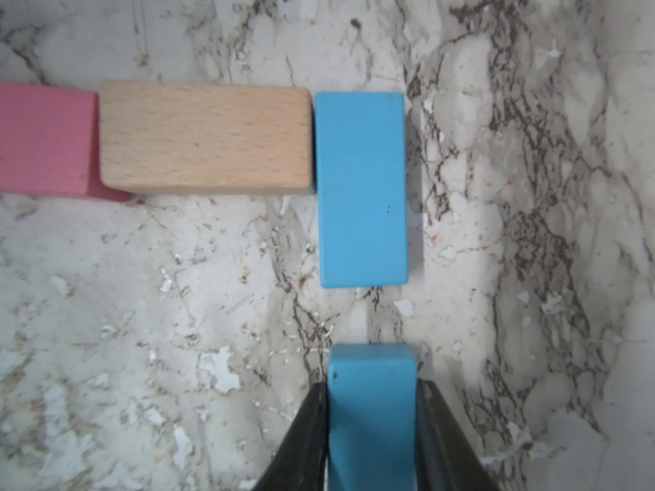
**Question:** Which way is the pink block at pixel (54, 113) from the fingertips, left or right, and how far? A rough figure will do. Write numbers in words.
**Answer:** left eighty-nine millimetres

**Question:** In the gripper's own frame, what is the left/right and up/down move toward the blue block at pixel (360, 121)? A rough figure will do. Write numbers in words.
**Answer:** left three millimetres, then up eighty-one millimetres

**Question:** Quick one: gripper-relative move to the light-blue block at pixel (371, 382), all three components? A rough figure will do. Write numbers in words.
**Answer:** right one millimetre, then up twelve millimetres, then back three millimetres

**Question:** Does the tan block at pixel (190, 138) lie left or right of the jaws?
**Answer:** left

